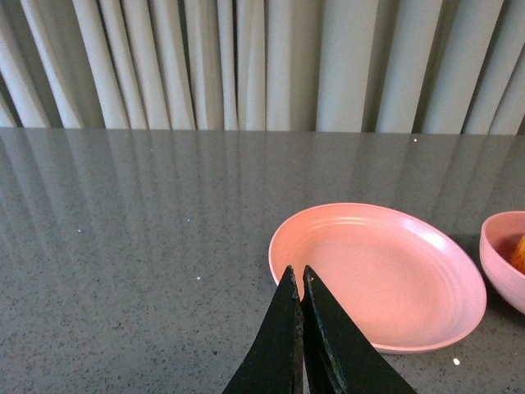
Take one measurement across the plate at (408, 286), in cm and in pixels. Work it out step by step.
Actual size ≈ 19.4 cm
Edge pixels: (295, 215), (470, 331)
Size in pixels = √((470 − 295)² + (331 − 215)²) = 210 px
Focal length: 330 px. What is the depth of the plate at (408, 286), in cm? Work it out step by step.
Depth = focal length × actual size / size in pixels = 330 × 19.4 / 210 = 30.5 cm
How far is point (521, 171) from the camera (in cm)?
54.9
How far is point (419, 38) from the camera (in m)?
0.584
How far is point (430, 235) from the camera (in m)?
0.354
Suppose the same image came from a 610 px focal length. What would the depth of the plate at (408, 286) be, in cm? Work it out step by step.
Depth = focal length × actual size / size in pixels = 610 × 19.4 / 210 = 56.4 cm
